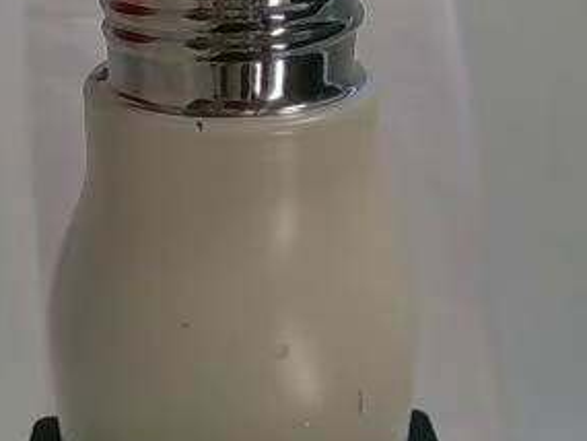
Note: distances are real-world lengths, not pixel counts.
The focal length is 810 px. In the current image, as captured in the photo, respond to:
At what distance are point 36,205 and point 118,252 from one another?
425 mm

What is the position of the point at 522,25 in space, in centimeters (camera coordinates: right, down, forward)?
(18.9, -16.3, 69.1)

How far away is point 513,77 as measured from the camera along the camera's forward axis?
70.1 cm

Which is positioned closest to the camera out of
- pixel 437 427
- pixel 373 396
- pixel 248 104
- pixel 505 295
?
pixel 248 104

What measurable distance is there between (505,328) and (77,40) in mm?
459

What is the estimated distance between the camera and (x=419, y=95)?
0.598m

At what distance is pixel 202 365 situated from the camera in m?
0.129

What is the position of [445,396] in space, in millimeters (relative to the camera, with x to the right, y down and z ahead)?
(102, 119, 574)

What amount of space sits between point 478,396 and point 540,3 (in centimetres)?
33.1

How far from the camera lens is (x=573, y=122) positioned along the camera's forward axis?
71.2 cm

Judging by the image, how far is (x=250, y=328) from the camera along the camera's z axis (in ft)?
0.416

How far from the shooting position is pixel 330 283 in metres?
0.130

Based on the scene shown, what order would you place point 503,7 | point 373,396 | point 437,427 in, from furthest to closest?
point 503,7 > point 437,427 > point 373,396

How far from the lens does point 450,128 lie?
0.599 meters

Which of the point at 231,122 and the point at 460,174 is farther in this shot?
the point at 460,174

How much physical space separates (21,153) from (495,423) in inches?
14.35

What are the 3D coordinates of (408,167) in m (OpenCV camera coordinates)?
(0.081, -0.038, 0.591)

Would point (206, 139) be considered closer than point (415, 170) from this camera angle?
Yes

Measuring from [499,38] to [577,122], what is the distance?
0.325ft

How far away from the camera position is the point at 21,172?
0.497m

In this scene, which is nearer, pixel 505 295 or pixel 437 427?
pixel 437 427

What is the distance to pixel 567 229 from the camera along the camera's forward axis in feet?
2.423

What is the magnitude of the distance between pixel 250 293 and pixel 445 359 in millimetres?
472
